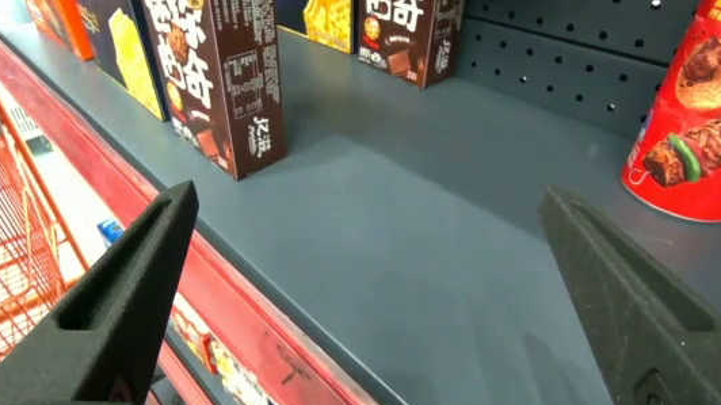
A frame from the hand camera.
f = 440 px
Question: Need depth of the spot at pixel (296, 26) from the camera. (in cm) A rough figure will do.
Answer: The z-distance from the camera to the spot at pixel (296, 26) is 52 cm.

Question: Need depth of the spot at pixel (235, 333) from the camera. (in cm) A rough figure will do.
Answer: The z-distance from the camera to the spot at pixel (235, 333) is 25 cm.

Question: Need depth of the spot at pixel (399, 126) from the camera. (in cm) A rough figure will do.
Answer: The z-distance from the camera to the spot at pixel (399, 126) is 37 cm.

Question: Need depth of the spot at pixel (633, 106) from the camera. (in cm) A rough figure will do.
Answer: The z-distance from the camera to the spot at pixel (633, 106) is 35 cm.

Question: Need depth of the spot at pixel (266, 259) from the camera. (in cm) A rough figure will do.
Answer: The z-distance from the camera to the spot at pixel (266, 259) is 25 cm.

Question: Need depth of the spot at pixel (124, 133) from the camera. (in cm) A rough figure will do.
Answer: The z-distance from the camera to the spot at pixel (124, 133) is 35 cm.

